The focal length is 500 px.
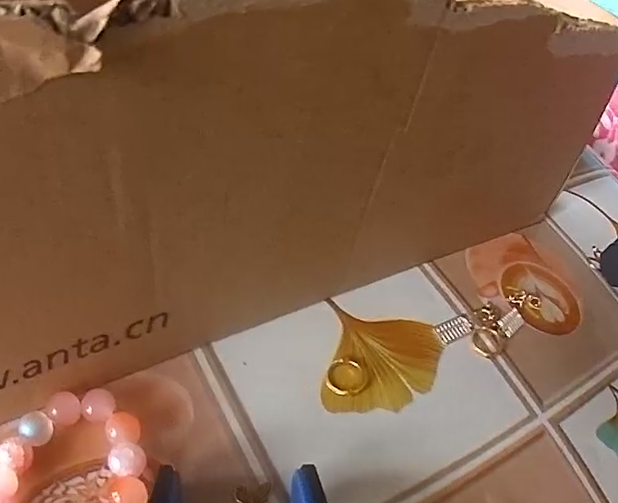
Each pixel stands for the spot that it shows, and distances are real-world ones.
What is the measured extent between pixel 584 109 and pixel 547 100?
3.8cm

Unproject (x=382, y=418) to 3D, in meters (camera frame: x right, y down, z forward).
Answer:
(0.023, 0.049, 0.145)

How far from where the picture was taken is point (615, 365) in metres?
0.185

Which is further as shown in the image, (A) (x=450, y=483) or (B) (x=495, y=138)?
(B) (x=495, y=138)

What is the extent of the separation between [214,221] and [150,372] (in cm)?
5.5

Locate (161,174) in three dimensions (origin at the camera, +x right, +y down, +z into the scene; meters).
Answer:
(-0.029, -0.016, 0.097)

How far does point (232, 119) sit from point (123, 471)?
88 mm

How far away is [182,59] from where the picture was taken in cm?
8.2

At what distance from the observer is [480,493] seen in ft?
0.435

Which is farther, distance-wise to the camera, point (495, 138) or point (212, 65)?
point (495, 138)

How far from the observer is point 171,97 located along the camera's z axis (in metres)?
0.086

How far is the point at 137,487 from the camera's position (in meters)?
0.109

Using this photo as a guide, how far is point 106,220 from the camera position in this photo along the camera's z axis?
0.097 meters

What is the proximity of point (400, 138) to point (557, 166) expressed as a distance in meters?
0.116

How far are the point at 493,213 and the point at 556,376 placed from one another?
7.0 cm

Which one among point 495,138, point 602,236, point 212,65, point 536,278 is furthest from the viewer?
point 602,236

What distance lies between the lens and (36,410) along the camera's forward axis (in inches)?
4.84

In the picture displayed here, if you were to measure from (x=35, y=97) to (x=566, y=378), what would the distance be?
0.622 ft

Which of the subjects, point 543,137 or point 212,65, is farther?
point 543,137

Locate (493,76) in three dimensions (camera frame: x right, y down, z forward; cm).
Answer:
(5.5, -5.3, 13.6)

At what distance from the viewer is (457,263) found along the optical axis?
0.674 ft

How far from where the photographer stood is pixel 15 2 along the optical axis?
57 millimetres

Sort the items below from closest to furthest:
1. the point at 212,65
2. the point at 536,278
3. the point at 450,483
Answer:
the point at 212,65 → the point at 450,483 → the point at 536,278
